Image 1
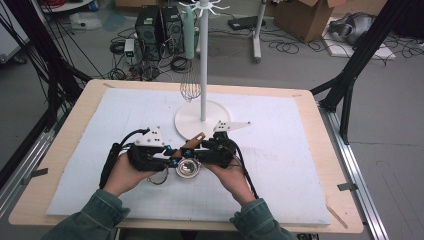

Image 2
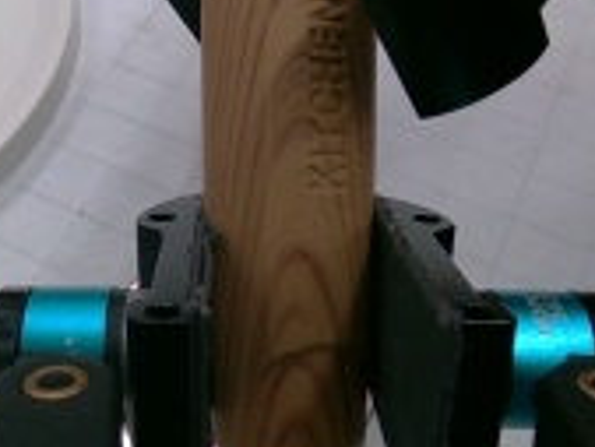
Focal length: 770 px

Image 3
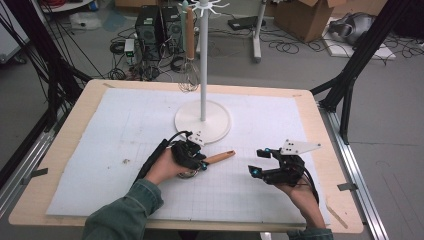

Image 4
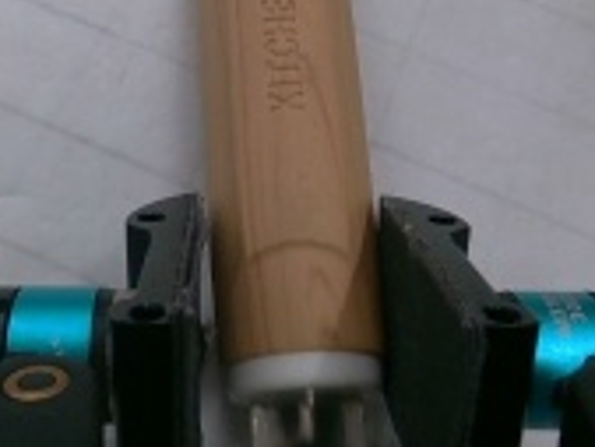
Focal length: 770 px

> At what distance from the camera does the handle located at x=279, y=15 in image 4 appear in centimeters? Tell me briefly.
9.8 centimeters.
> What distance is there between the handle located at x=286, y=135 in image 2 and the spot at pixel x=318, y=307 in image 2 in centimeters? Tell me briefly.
roughly 1.9 centimeters
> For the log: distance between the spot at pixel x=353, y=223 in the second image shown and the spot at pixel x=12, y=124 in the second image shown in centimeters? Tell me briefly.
Looks like 18.0 centimeters.
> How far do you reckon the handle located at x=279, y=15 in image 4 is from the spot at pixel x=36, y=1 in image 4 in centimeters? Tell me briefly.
Roughly 4.9 centimeters in a straight line.
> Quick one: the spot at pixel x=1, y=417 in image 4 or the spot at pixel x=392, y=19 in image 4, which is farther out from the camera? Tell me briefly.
The spot at pixel x=392, y=19 in image 4, I'd say.
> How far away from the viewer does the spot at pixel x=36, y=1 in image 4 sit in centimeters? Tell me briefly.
12.4 centimeters, roughly.
